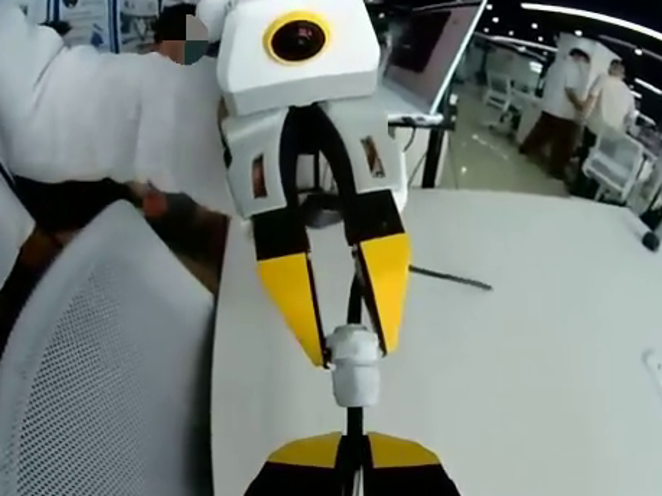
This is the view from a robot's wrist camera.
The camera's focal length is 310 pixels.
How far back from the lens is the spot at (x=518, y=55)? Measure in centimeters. 357.8 centimeters
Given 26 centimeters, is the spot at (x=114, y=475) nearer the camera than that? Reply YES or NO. YES
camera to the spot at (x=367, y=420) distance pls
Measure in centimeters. 23.5 centimeters
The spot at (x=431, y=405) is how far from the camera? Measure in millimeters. 243 millimeters
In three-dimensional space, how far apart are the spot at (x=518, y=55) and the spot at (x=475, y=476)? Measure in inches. 221.8 inches
